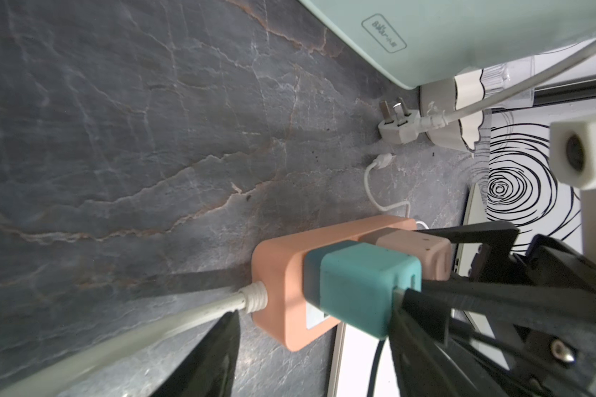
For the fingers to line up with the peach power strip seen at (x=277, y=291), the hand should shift 1.8 centimeters to the left.
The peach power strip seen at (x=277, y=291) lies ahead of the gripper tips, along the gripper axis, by 2.1 centimeters.
